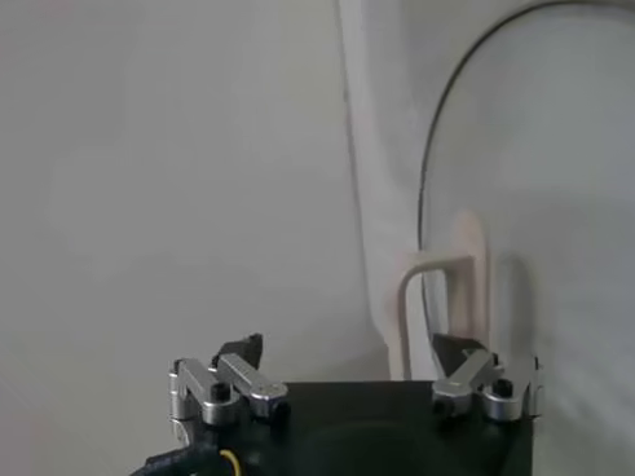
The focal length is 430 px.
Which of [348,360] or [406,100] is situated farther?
[348,360]

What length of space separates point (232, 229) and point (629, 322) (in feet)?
1.696

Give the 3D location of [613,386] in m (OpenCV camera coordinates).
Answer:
(0.116, 0.058, 0.161)

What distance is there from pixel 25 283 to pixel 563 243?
652 millimetres

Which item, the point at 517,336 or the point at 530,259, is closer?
the point at 530,259

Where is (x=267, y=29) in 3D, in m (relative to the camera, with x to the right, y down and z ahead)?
(-0.068, -0.281, 0.575)

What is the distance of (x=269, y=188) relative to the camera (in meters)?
0.607

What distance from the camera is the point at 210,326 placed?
0.625 metres

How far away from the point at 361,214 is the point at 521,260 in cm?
39.8

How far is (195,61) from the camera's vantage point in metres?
0.571

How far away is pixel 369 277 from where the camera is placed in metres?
0.621

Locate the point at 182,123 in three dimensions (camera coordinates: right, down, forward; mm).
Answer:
(-182, -155, 580)

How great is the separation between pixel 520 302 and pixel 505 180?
0.067m

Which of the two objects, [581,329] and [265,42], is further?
[265,42]

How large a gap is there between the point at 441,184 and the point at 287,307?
38.2 cm

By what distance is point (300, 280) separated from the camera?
631 millimetres

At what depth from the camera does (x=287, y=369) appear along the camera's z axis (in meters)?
0.648

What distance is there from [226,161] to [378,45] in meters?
0.269

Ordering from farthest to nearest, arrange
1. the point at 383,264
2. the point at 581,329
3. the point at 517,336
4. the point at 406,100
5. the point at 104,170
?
the point at 104,170, the point at 383,264, the point at 406,100, the point at 517,336, the point at 581,329

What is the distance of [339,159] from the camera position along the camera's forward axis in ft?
2.006

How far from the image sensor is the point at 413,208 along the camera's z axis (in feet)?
1.244

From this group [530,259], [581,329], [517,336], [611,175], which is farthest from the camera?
[517,336]

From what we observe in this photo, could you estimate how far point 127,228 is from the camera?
59.2 cm
